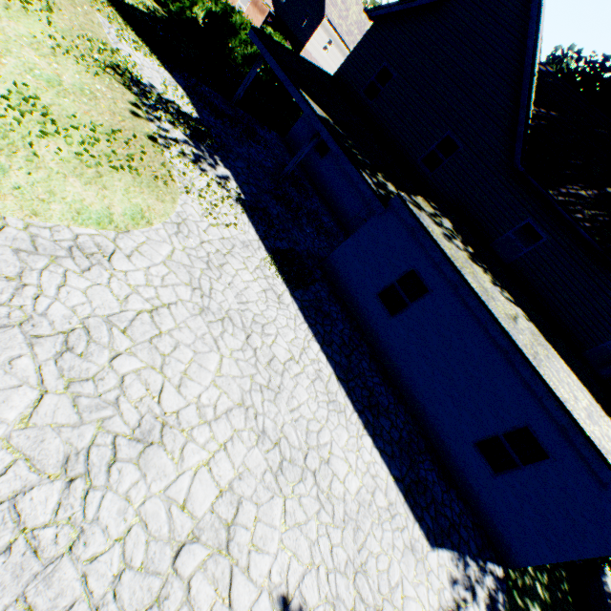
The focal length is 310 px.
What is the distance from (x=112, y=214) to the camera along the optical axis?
5.61m

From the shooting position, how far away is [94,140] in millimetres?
6438

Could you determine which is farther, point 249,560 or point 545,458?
point 545,458

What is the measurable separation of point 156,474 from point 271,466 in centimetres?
181

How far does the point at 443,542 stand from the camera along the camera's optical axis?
6.77 m

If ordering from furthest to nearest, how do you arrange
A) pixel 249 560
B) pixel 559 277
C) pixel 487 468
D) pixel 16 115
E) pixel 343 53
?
1. pixel 343 53
2. pixel 559 277
3. pixel 487 468
4. pixel 16 115
5. pixel 249 560

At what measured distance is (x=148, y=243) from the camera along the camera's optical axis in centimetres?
581

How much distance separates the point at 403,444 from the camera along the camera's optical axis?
7.94 m

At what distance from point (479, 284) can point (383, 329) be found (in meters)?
3.02

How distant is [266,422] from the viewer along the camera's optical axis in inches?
210

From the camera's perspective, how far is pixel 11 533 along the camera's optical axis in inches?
107

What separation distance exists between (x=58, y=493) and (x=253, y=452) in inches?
96.6

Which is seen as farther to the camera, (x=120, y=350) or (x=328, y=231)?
(x=328, y=231)

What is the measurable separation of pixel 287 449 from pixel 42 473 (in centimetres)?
334

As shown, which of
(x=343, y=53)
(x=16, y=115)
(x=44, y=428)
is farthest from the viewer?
(x=343, y=53)

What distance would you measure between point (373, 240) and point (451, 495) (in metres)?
7.57

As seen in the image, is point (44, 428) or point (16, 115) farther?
point (16, 115)

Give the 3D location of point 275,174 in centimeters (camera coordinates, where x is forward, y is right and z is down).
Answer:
(1326, -131, -570)

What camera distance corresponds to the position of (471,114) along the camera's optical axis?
12609mm

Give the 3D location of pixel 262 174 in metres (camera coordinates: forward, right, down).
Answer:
(12.13, -1.73, -5.21)

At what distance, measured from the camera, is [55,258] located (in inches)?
174

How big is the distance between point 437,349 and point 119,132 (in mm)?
9969

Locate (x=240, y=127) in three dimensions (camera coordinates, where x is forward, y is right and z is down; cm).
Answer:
(1359, -291, -792)
